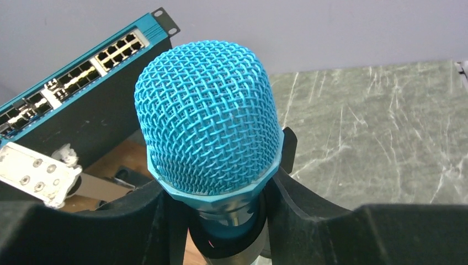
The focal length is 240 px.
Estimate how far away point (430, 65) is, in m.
0.51
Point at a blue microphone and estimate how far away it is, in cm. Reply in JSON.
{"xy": [213, 134], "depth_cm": 7.6}
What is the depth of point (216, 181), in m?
0.08
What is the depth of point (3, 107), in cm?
28.0
